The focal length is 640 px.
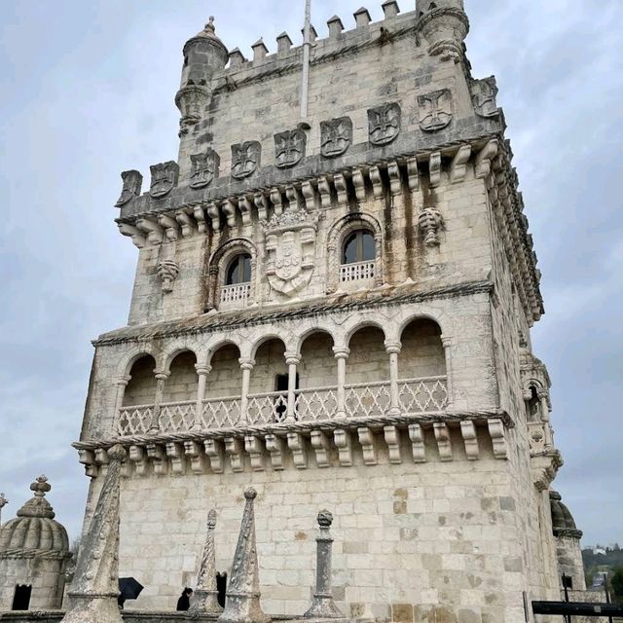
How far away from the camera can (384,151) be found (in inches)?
723

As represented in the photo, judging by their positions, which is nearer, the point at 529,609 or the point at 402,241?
the point at 529,609

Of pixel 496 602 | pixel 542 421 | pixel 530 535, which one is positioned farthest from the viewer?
pixel 542 421

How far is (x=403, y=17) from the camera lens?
21.8 m

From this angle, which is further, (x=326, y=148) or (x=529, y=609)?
(x=326, y=148)

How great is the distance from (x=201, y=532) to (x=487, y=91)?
564 inches

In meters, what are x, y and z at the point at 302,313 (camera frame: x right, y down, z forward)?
(-0.25, 0.07, 17.55)

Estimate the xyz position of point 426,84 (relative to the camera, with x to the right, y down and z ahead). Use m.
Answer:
(3.63, -7.15, 20.16)

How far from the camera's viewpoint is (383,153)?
60.2 feet

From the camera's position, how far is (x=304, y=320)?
1752 cm

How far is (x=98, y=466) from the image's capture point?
62.2 feet

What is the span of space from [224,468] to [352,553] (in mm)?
4322

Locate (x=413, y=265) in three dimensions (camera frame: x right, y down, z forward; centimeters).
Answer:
(279, -127, 1758)

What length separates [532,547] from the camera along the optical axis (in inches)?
656

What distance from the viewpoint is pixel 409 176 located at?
18.2 metres

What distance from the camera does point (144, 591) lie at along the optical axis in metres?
17.0

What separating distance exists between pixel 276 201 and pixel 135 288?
5609 mm

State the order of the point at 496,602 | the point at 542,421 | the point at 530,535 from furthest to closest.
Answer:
1. the point at 542,421
2. the point at 530,535
3. the point at 496,602

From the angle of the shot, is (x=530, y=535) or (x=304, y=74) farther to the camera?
(x=304, y=74)

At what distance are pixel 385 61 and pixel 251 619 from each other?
18.0 metres

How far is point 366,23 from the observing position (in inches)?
883

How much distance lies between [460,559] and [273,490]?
507cm

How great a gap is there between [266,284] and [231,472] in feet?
18.2
